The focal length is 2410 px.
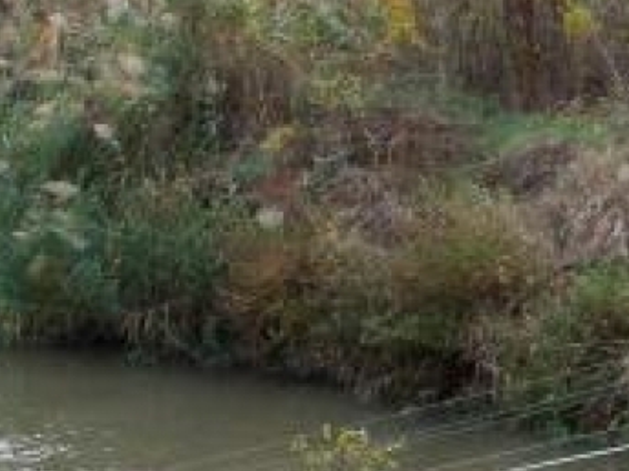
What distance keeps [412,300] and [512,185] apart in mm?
2674

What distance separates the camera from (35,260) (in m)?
24.1

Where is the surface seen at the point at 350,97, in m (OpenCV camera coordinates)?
(0.37, -1.45, 25.40)

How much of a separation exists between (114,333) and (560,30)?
604 cm

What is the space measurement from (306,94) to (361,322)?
13.1ft

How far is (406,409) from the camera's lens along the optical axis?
2157cm

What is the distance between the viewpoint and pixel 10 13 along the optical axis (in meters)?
29.7

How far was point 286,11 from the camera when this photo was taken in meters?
26.7

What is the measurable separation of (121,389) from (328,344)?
2.06m

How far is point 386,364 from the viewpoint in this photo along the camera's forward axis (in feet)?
73.2

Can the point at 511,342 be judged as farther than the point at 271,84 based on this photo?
No

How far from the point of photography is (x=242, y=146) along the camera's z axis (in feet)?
83.1

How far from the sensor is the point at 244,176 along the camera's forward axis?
24.8 metres

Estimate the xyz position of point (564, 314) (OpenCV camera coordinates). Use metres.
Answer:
(2.19, 0.70, 21.24)

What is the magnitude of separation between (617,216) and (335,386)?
121 inches

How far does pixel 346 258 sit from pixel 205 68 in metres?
3.71

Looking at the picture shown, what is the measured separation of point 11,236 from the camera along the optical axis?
24.3m

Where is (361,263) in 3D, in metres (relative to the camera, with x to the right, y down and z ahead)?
(0.44, 0.27, 22.64)

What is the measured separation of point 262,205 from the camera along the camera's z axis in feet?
79.4

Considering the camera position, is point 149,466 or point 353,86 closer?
point 149,466
